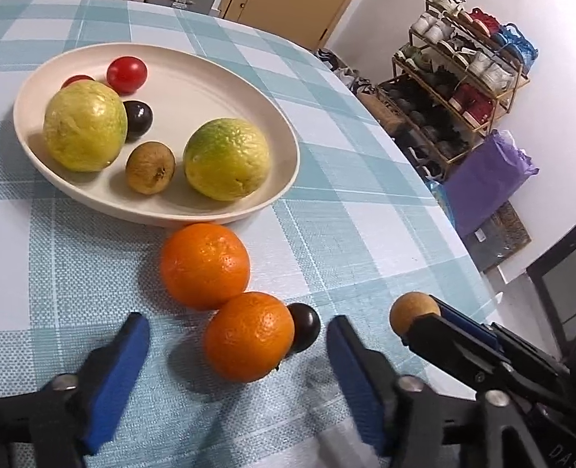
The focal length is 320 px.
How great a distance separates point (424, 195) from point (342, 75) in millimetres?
2312

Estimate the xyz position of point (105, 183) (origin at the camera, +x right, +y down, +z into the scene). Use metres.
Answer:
(-0.119, -0.034, 0.186)

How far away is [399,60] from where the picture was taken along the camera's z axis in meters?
1.941

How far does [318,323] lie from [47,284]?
15.3 centimetres

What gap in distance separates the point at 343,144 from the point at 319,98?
118 millimetres

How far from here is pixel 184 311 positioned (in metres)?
0.171

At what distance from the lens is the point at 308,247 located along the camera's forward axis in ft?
0.849

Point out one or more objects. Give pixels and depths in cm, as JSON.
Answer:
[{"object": "cream oval plate", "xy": [142, 217], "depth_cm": 15.9}, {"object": "shoe rack", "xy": [466, 63], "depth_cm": 151.1}, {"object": "brown kiwi", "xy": [150, 167], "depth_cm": 18.1}, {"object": "purple bag", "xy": [487, 178], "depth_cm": 152.6}, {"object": "small dark fruit", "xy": [305, 328], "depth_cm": 17.2}]

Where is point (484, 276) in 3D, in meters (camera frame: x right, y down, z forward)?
(1.310, 0.274, 1.818)

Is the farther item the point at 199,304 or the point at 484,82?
the point at 484,82

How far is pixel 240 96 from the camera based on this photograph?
1.032ft

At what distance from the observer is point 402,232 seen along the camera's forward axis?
1.171 feet

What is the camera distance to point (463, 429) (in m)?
0.090

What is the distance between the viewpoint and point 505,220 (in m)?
1.664

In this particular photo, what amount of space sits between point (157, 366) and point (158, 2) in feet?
7.066

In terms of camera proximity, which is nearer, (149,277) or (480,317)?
(149,277)

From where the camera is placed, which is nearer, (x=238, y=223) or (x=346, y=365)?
(x=346, y=365)

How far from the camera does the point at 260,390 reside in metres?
0.162
